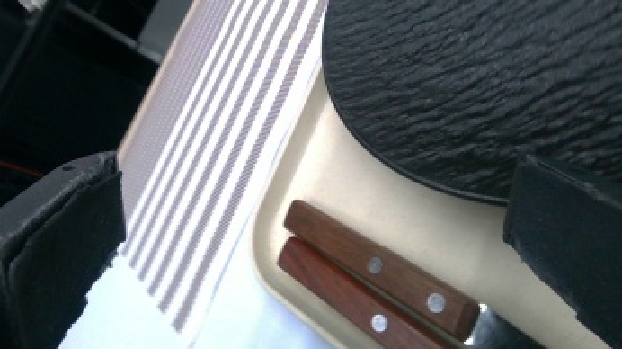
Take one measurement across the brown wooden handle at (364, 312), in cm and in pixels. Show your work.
True span ≈ 1.4 cm
Opposite edges: (356, 325), (376, 295)
Span in pixels = √((376 − 356)² + (325 − 295)²) = 36 px
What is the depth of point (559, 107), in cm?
12.4
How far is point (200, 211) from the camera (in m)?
0.274
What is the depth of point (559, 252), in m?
0.076
